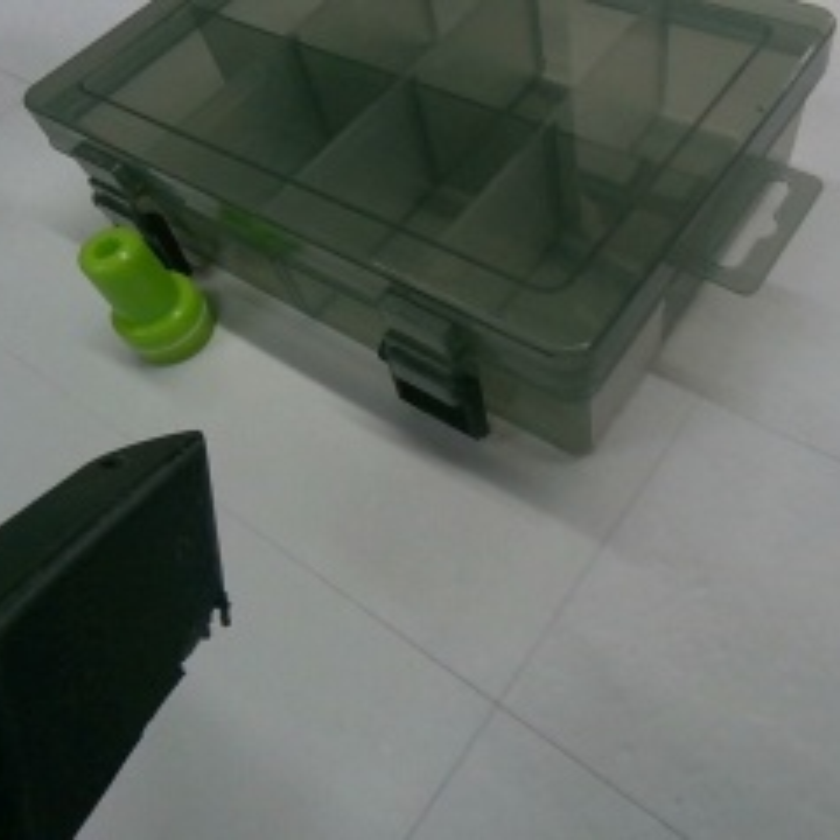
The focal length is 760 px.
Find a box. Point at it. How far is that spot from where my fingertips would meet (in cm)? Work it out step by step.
Where the fingertips would meet: pixel (580, 463), depth ~ 11.2 cm
Box: pixel (533, 183), depth ~ 20.4 cm
Ahead = object depth - fingertip depth = 20.4 - 11.2 = 9.2 cm
Right of the fingertips ~ -0.5 cm
Down from the fingertips ~ -7.0 cm
Distance = sqrt(ahead**2 + right**2 + down**2) = sqrt(9.2**2 + (-0.5)**2 + (-7.0)**2) = 11.6 cm
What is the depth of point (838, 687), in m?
0.160
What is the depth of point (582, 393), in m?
0.162
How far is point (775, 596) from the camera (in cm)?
17.2
